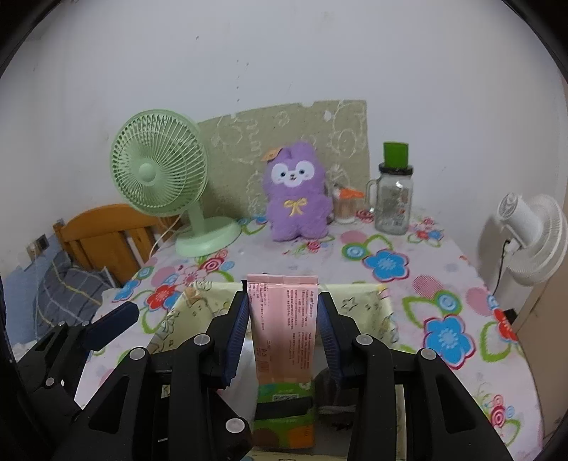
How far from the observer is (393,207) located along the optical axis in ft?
1.256

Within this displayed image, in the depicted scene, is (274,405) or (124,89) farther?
(124,89)

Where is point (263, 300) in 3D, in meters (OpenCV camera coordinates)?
(-0.010, 0.031, 0.117)

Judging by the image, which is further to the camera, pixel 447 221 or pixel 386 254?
pixel 447 221

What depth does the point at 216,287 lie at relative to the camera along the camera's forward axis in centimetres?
20.6

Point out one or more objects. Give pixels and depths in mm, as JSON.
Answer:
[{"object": "green pack", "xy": [284, 415], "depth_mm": 140}, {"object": "pink tissue pack", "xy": [282, 319], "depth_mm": 119}, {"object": "box", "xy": [359, 294], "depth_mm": 178}]

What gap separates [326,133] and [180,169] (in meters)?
0.333

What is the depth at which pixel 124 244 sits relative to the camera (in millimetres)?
688

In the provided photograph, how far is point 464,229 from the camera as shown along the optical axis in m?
0.512

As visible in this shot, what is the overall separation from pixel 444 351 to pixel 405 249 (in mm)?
221

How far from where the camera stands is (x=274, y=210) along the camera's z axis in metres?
0.442

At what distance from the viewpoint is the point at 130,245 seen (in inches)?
27.73

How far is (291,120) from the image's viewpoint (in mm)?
453

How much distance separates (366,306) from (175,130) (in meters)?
0.371

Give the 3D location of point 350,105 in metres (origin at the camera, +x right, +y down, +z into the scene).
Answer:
(0.158, -0.316, 0.414)

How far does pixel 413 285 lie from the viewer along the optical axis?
285 millimetres

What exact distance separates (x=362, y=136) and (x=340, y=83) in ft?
0.463

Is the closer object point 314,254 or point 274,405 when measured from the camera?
point 274,405
